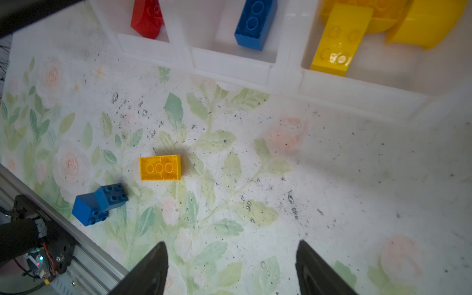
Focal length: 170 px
Query: Which side of the image, left or right, is farther from the loose yellow brick located at (160, 168)?
A: right B: left
Result: A
Query: Which edge of the loose yellow brick located at (160, 168), left or right as the camera sees it, should a person grab to hold it at the end farthest from the gripper?
A: left B: right
Result: A
